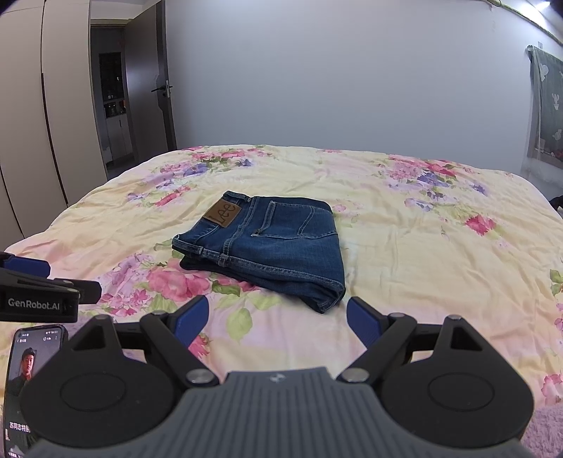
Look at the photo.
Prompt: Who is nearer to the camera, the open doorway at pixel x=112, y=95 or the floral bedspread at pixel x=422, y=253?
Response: The floral bedspread

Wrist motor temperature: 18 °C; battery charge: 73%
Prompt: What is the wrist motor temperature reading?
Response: 18 °C

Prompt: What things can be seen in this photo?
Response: A bed with a patterned cover, folded jeans, a black gripper, a phone-like device, a wall, tall cupboard-like panels and an open door.

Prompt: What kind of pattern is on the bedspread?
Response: Pink and purple flowers

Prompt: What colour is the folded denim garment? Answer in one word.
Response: Blue

